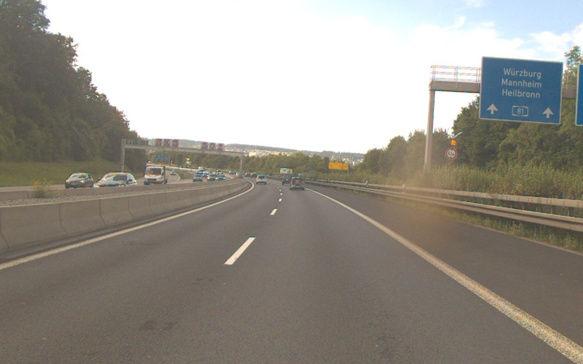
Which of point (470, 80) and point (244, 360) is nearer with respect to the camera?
point (244, 360)

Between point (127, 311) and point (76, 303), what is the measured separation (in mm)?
866

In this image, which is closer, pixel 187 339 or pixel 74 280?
pixel 187 339

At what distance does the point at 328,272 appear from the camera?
11.8 metres

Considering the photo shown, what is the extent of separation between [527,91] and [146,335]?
43873 mm

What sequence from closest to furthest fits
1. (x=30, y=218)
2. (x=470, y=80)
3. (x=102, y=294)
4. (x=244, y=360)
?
(x=244, y=360), (x=102, y=294), (x=30, y=218), (x=470, y=80)

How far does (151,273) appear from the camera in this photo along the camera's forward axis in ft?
38.2

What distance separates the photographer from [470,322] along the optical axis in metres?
7.76

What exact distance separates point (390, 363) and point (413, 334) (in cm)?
116

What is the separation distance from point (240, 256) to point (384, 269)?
3311 mm

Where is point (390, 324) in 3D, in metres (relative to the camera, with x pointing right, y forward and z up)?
(1.06, 7.65, -1.46)

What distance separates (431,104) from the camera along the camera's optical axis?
4762cm

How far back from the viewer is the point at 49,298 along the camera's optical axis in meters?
9.26

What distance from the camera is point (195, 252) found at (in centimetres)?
1508

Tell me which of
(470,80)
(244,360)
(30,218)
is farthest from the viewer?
(470,80)

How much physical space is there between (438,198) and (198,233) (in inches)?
713

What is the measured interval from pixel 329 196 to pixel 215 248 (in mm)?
44666

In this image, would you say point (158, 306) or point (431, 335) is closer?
point (431, 335)

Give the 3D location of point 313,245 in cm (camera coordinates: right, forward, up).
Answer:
(51, 1678, -141)

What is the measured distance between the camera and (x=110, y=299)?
9.14 m

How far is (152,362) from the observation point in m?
6.17

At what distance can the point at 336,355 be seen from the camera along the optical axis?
250 inches

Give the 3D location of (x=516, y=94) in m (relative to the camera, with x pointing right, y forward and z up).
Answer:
(15.02, 46.93, 5.58)
